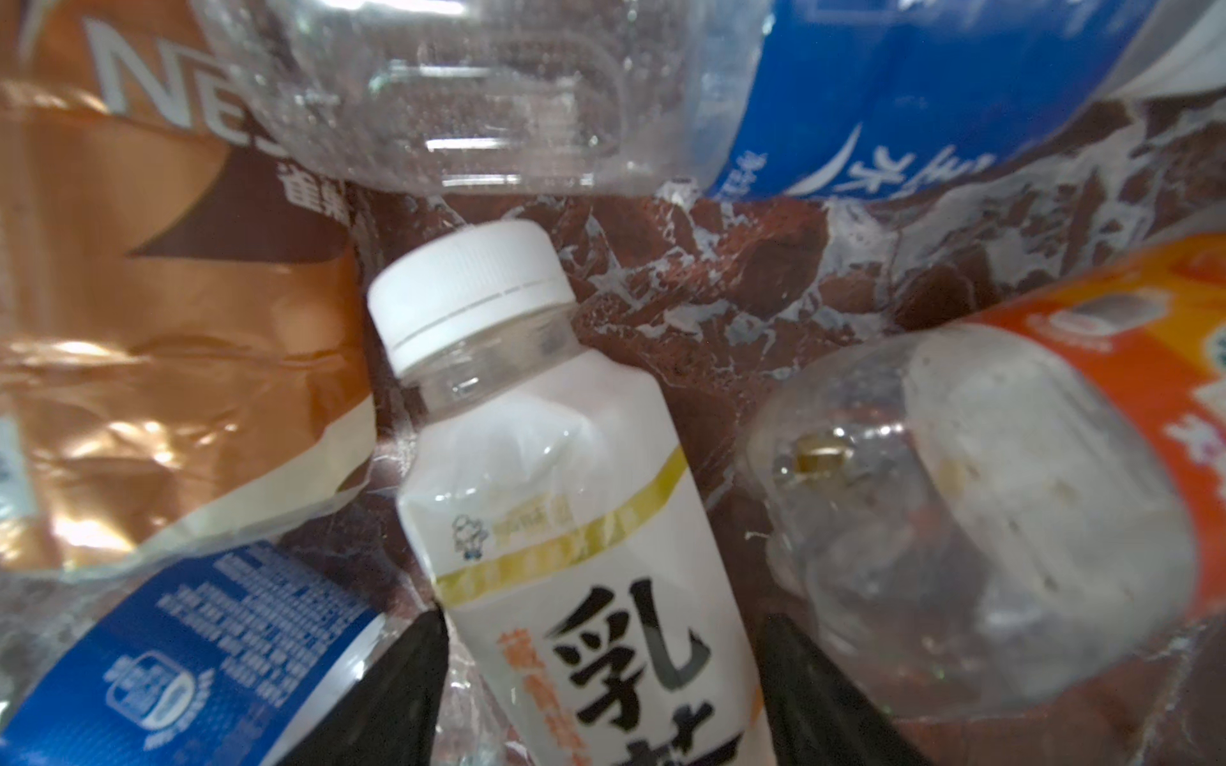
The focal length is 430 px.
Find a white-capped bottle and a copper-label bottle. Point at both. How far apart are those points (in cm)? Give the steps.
White-capped bottle: pixel (564, 518), depth: about 7.2 cm
Copper-label bottle: pixel (166, 332), depth: about 6.5 cm
Difference in the image plane: about 6.6 cm
Depth difference = 7.2 - 6.5 = 0.7 cm
Distance = sqrt(difference in the image plane^2 + depth difference^2) = sqrt(6.6^2 + 0.7^2) = 6.6 cm
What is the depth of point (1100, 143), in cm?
10.3
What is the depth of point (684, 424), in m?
0.120
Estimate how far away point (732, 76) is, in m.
0.061
